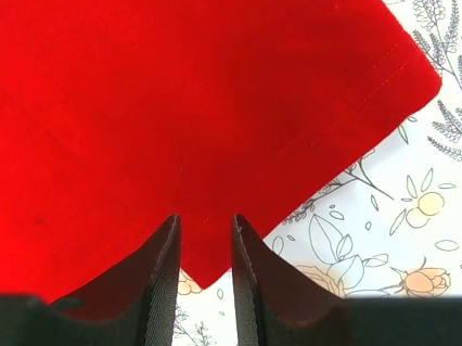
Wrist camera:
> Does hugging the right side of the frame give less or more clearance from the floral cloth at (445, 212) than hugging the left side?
Less
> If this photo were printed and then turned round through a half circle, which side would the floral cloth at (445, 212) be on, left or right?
Left
